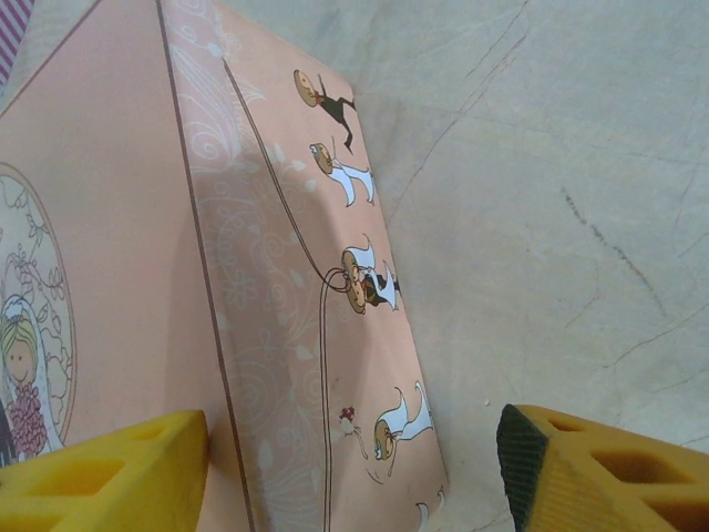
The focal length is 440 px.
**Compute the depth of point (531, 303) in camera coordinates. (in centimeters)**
Around 13.8 cm.

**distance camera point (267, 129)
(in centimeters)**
It's roughly 11.7 cm from the lens.

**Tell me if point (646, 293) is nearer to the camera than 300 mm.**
Yes

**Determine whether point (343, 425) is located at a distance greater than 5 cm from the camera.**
Yes

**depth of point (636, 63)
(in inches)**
4.8 in, roughly.

